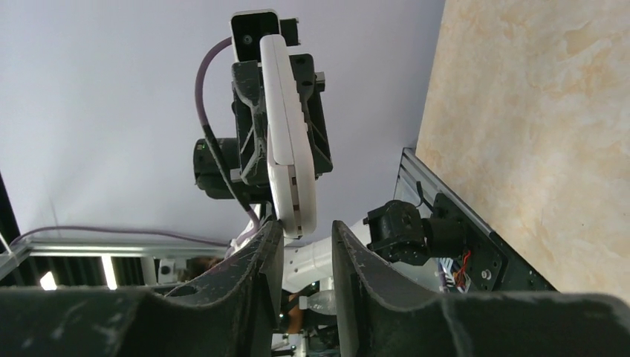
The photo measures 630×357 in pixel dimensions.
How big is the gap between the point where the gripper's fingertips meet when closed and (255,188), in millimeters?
204

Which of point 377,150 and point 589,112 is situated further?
point 377,150

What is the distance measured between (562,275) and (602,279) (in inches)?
1.64

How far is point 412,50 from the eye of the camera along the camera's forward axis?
677 mm

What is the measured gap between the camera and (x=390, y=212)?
0.48 m

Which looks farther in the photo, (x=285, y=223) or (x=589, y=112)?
(x=589, y=112)

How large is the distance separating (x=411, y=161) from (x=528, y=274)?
0.39 m

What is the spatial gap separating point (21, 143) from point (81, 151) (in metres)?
0.12

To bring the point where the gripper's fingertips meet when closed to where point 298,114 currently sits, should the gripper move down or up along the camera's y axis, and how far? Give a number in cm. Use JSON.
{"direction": "up", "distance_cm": 5.1}

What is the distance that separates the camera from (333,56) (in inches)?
26.40

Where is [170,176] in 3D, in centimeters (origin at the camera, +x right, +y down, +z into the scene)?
(-34.2, -1.0, 75.6)

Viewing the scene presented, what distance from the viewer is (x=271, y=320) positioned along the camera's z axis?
10.0 centimetres

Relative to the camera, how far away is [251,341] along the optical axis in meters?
0.07

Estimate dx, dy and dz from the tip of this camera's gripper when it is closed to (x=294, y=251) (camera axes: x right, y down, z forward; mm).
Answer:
(-31, 99, 392)

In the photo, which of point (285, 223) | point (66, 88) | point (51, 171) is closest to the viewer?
point (285, 223)

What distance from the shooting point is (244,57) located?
11.21 inches

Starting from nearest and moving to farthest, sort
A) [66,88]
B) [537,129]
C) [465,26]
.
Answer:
[537,129]
[465,26]
[66,88]

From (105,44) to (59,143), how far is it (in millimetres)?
250

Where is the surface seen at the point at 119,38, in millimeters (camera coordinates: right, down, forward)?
(-383, -279, 623)

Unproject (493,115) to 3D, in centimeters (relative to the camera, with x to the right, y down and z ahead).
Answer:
(25.2, -9.2, 45.0)

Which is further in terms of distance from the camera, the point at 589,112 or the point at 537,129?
the point at 537,129

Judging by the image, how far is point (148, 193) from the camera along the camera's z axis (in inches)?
30.32

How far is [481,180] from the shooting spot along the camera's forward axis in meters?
0.47

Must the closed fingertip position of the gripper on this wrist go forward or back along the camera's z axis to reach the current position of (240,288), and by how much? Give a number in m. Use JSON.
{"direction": "back", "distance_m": 0.078}

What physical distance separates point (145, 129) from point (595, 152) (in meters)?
0.76

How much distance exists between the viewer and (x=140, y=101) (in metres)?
0.68

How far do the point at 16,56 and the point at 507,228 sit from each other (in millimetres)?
914
